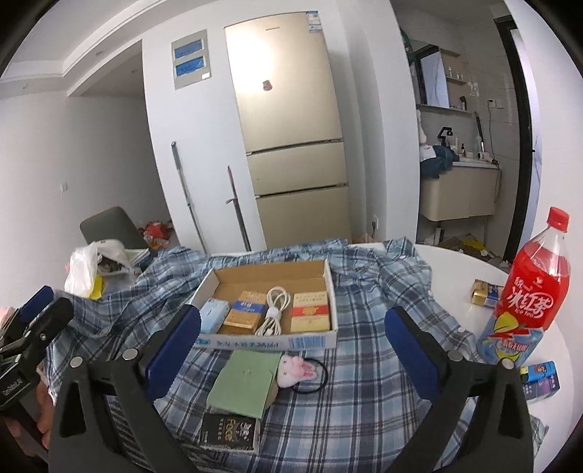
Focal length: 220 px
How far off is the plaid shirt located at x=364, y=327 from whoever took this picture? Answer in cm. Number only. 31.3
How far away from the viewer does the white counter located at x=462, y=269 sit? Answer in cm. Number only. 38.0
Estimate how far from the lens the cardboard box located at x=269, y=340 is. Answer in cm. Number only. 28.2
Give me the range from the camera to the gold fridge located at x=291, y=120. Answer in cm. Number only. 103.1
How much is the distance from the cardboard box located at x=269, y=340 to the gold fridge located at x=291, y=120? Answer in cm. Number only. 107.1
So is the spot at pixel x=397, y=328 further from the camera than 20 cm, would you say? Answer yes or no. No
